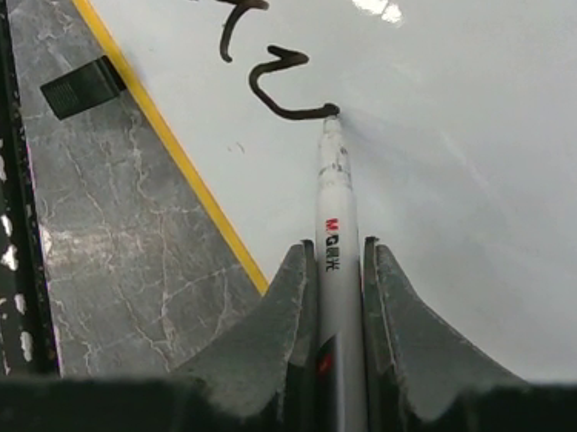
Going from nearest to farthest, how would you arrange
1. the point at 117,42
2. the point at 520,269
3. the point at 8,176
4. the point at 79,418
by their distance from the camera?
the point at 79,418, the point at 520,269, the point at 117,42, the point at 8,176

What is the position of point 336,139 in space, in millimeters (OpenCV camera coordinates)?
(13, -20, 176)

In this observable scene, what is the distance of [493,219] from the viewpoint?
0.582ft

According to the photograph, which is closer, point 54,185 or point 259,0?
point 259,0

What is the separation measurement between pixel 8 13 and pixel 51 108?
41mm

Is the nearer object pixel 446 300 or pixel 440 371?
pixel 440 371

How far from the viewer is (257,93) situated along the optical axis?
0.199 meters

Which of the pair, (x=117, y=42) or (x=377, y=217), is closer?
(x=377, y=217)

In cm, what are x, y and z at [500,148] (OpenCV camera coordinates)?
(5.5, -1.7, 16.6)

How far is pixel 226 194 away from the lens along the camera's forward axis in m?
0.227

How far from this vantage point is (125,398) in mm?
37

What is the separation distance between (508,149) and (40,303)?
0.180m

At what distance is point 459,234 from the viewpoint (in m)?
0.186

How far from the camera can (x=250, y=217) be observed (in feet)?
0.744

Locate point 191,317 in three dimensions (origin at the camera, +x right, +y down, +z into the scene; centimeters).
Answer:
(-3.6, 3.9, 26.3)

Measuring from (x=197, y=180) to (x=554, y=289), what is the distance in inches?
4.78

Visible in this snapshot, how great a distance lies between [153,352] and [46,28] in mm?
125

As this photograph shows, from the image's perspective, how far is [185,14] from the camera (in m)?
0.199

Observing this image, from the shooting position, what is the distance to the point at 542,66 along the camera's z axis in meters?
0.151

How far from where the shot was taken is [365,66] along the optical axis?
176mm

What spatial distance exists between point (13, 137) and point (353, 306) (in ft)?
0.557

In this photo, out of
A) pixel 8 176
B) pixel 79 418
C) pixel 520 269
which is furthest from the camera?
pixel 8 176

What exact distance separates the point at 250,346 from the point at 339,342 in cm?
2.8
